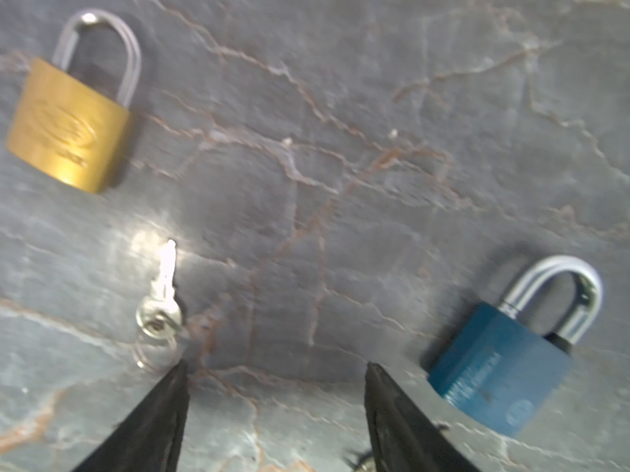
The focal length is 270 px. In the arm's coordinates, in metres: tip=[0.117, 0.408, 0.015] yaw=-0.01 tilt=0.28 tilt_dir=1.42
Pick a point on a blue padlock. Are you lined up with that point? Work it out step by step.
Blue padlock: pixel (502, 367)
Spot straight below the gripper: (272, 369)
Error right in the image ≈ 0.076 m
Error up in the image ≈ 0.007 m
Image right, in the arm's axes = (cos(yaw), sin(yaw)) = (cos(-0.01), sin(-0.01)) = (1.000, -0.010)
Image up, in the arm's axes = (-sin(yaw), cos(yaw)) = (0.010, 1.000)
Move = error right × image right + error up × image up = 0.076 × (1.000, -0.010) + 0.007 × (0.010, 1.000) = (0.076, 0.006) m
Target = tip + move = (0.117, 0.408) + (0.076, 0.006) = (0.193, 0.414) m
Length of the move = √(0.076² + 0.006²) = 0.076 m
Lined up (within 0.02 m)? 0.076 ≥ 0.02, so no
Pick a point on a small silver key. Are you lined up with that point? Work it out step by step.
Small silver key: pixel (157, 314)
Spot straight below the gripper: (272, 369)
Error right in the image ≈ -0.040 m
Error up in the image ≈ 0.022 m
Image right, in the arm's axes = (cos(yaw), sin(yaw)) = (cos(-0.01), sin(-0.01)) = (1.000, -0.010)
Image up, in the arm's axes = (-sin(yaw), cos(yaw)) = (0.010, 1.000)
Move = error right × image right + error up × image up = -0.040 × (1.000, -0.010) + 0.022 × (0.010, 1.000) = (-0.040, 0.022) m
Target = tip + move = (0.117, 0.408) + (-0.040, 0.022) = (0.077, 0.430) m
Length of the move = √((-0.040)² + 0.022²) = 0.046 m
Lined up (within 0.02 m)? 0.046 ≥ 0.02, so no
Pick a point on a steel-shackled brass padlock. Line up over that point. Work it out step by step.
Steel-shackled brass padlock: pixel (68, 130)
Spot straight below the gripper: (272, 369)
Error right in the image ≈ -0.055 m
Error up in the image ≈ 0.077 m
Image right, in the arm's axes = (cos(yaw), sin(yaw)) = (cos(-0.01), sin(-0.01)) = (1.000, -0.010)
Image up, in the arm's axes = (-sin(yaw), cos(yaw)) = (0.010, 1.000)
Move = error right × image right + error up × image up = -0.055 × (1.000, -0.010) + 0.077 × (0.010, 1.000) = (-0.054, 0.078) m
Target = tip + move = (0.117, 0.408) + (-0.054, 0.078) = (0.063, 0.486) m
Length of the move = √((-0.054)² + 0.078²) = 0.095 m
Lined up already (within 0.02 m)? 0.095 ≥ 0.02, so no
